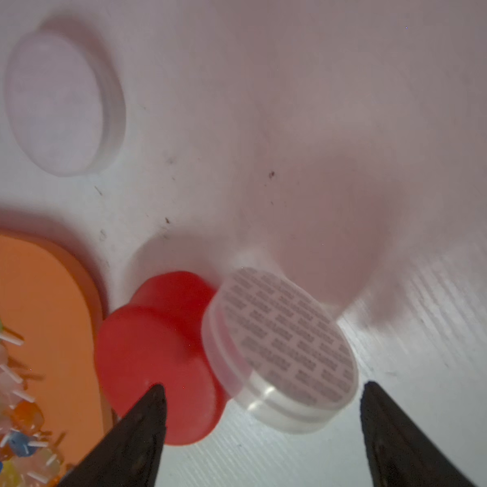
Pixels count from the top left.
Lining up with the white lid located at (62, 90) — what's the left/right and up/down move for the gripper, in cm? Left: 9.0 cm / up: 9.0 cm.
What forward distance along the gripper's axis separates the fingertips from the white lid located at (62, 90), in cm? 7.0 cm.
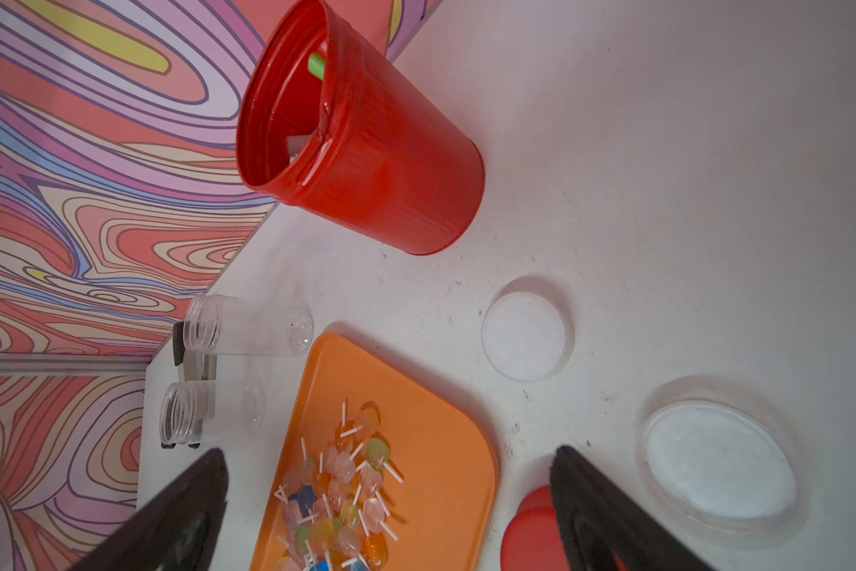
Lining up with the red cup located at (386, 170) — what's the left/right and up/down move for the gripper, in cm? Left: 0.5 cm / up: 5.0 cm.
What forward distance along the gripper's axis separates the fingertips from the red cup located at (386, 170), in cm? 14.7 cm.
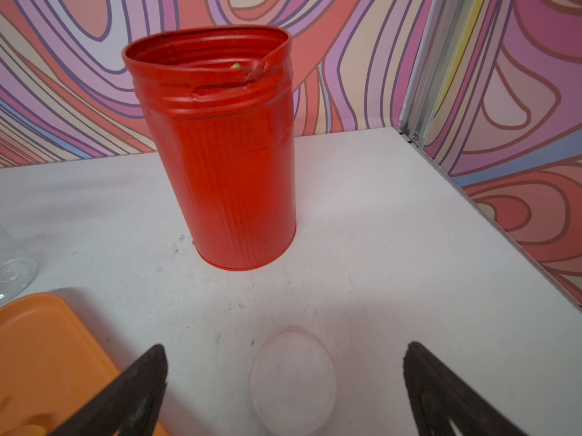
Lining up with the red can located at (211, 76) — what's the left/right and up/down move for the gripper, in cm? Left: 3.9 cm / up: 9.2 cm.
What forward distance along the gripper's axis separates the fingertips from the red can, in cm? 7.4 cm.
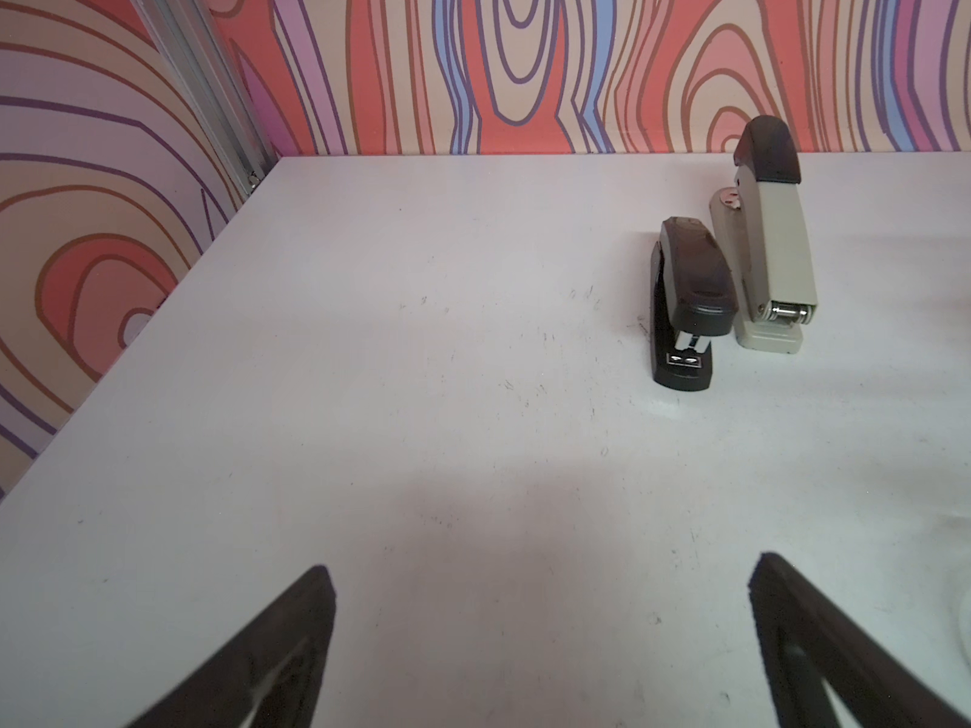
Lining up with the beige stapler located at (757, 213) — what's the left/right and up/down move for the gripper, in cm? Right: 13.5 cm / up: 5.1 cm.
What forward distance along the gripper's axis separates the fingertips from the black stapler located at (692, 286), in cm? 12.3 cm.
